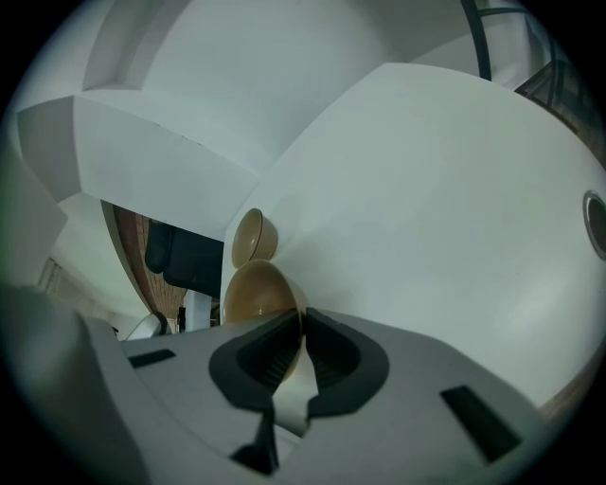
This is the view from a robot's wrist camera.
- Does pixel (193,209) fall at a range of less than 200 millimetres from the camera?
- No
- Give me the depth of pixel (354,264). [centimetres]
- Depth: 15.7 centimetres.
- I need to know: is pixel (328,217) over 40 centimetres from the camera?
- No
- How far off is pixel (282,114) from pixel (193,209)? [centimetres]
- Around 47.3 centimetres, point to point.
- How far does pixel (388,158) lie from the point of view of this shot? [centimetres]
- Around 15.7 centimetres.
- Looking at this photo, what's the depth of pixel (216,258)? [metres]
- I'd say 0.771 metres.
